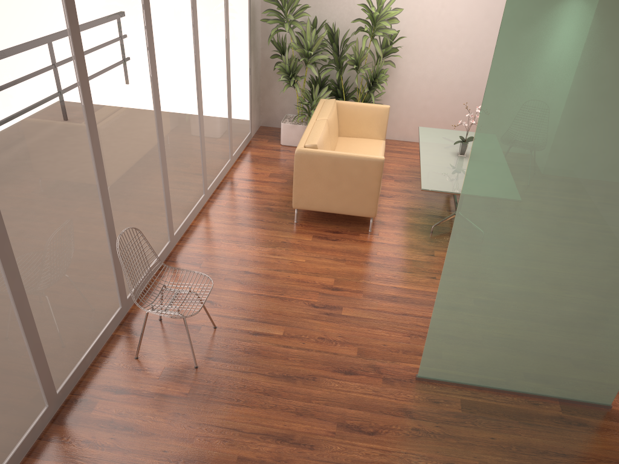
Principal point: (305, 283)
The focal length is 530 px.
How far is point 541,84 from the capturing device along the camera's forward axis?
2585mm

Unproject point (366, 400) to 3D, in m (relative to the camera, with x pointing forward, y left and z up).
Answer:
(3.60, -0.41, -0.79)

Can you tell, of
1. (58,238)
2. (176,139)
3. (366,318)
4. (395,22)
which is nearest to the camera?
(58,238)

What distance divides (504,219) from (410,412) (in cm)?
139

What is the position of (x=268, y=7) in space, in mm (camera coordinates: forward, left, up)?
(7086, 496, 3671)

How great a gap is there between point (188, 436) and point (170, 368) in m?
0.63

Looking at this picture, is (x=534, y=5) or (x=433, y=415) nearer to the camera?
(x=534, y=5)

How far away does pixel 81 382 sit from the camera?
360 centimetres

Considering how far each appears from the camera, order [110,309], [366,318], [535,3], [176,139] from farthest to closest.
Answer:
[176,139] → [366,318] → [110,309] → [535,3]

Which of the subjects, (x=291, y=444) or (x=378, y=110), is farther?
(x=378, y=110)

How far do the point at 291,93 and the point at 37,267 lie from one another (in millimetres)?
5539

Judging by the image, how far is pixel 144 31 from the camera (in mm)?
3869

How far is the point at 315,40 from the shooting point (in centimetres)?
693

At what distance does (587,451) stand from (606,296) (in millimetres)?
986

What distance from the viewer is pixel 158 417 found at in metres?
3.39

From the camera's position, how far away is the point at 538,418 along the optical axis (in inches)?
139

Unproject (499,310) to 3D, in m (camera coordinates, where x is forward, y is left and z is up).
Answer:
(3.35, -1.22, -0.17)

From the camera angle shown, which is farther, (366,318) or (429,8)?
(429,8)

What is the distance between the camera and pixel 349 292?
15.1ft

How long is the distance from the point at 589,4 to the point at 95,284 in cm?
324

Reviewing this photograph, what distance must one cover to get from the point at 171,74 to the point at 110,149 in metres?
1.22

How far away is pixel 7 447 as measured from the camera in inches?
115

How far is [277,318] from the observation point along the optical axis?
4266 mm
